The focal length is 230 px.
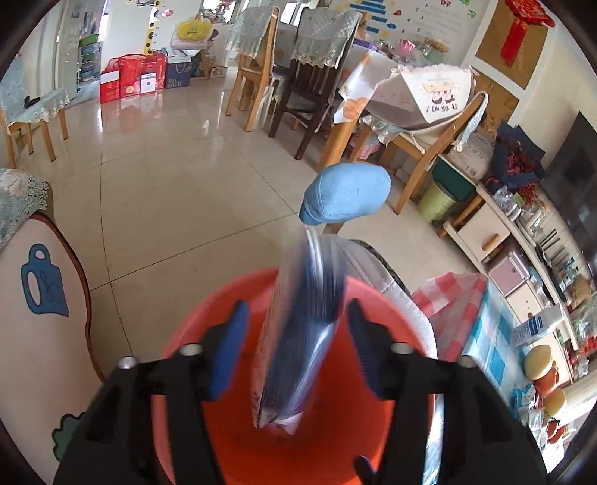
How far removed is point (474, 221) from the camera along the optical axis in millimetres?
1079

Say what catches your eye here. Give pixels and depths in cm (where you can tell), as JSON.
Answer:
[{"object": "blue-and-white checked tablecloth", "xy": [493, 336]}, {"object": "dark blue printed carton", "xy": [302, 328], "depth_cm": 10.5}]

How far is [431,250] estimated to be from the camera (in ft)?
3.93

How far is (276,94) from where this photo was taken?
4.119ft

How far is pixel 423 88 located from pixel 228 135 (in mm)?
1178

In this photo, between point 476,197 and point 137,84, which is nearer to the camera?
point 476,197

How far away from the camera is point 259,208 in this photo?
0.98 m

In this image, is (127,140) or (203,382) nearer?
(203,382)

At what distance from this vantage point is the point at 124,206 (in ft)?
2.52

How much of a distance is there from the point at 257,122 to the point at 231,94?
381mm

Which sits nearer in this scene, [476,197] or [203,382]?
[203,382]

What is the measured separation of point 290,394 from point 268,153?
136.7 cm

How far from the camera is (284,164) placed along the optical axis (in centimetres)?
126.2

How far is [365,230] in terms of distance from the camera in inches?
43.92

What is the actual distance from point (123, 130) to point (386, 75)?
5.503 feet

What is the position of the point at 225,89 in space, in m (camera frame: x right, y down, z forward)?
(-0.826, -1.746, 2.008)

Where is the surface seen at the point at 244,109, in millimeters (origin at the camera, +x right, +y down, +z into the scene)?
(-468, -1152, 1632)

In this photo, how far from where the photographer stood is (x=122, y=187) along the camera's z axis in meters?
0.82
